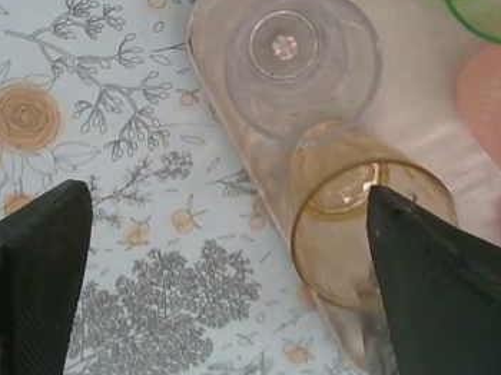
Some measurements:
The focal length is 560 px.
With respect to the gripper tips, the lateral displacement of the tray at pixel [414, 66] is 10.0 cm right.
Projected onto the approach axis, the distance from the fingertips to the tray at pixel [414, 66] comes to 13.6 cm.
